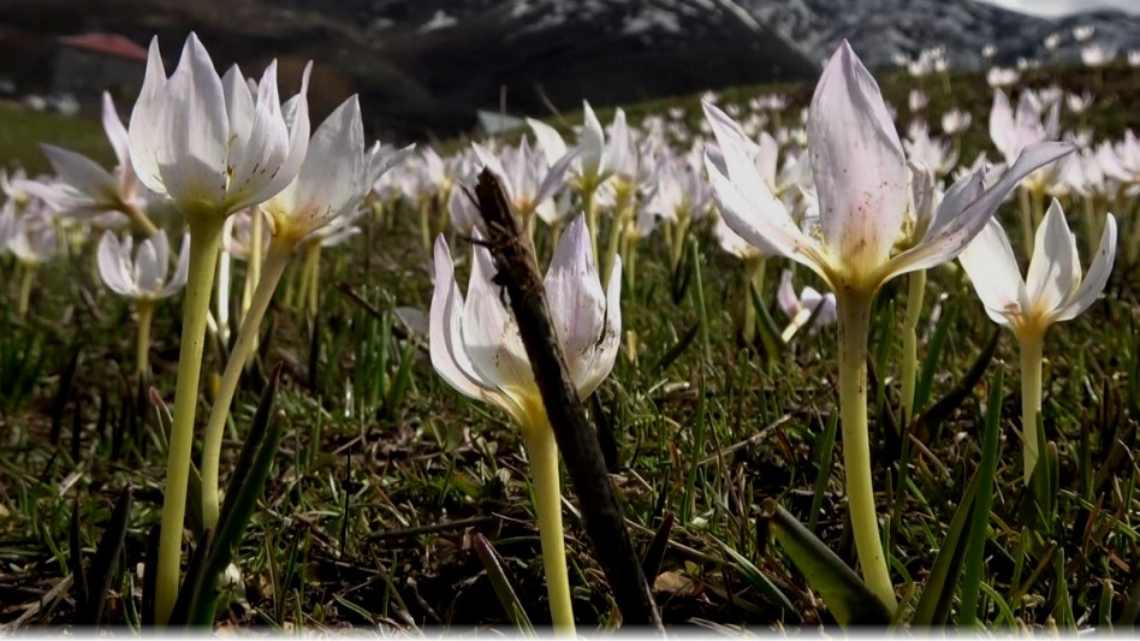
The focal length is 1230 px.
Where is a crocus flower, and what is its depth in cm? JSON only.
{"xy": [206, 187], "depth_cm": 28.6}
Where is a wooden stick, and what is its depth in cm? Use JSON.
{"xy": [563, 408], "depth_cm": 23.1}
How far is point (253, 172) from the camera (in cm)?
28.6
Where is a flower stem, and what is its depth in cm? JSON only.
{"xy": [184, 410], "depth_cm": 28.9}
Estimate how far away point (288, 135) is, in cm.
29.4
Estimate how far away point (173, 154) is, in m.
0.284
